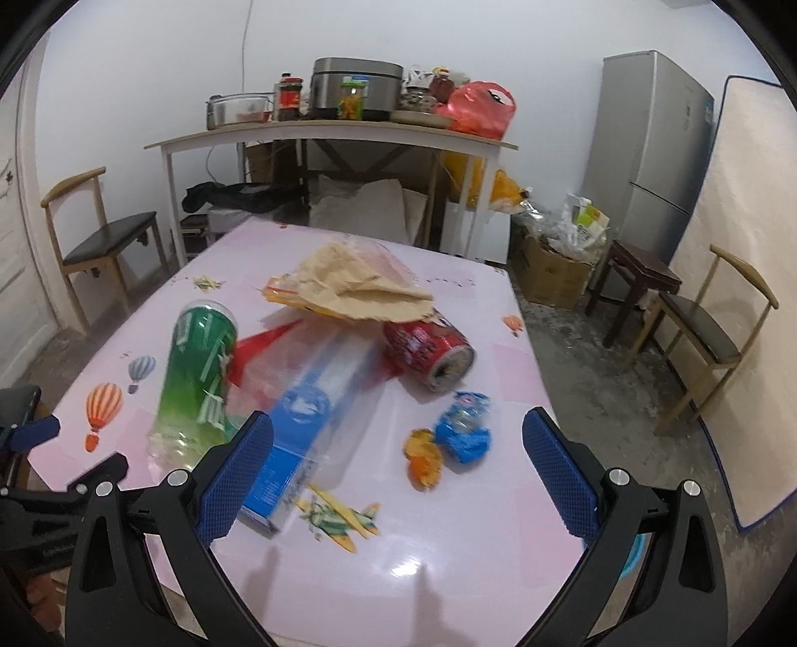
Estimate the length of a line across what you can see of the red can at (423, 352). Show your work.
Physical size ≈ 6.4 cm
Edges: (411, 373), (443, 319)
Size in the image = √((443 − 411)² + (373 − 319)²) = 63 px
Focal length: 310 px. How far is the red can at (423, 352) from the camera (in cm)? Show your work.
Depth = focal length × physical size ÷ size in the image = 310 × 6.4 ÷ 63 = 31.5 cm
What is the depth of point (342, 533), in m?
0.193
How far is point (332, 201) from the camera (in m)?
1.163
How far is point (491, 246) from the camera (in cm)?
159.4
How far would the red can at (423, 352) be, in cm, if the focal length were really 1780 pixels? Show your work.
Depth = focal length × physical size ÷ size in the image = 1780 × 6.4 ÷ 63 = 180.8 cm
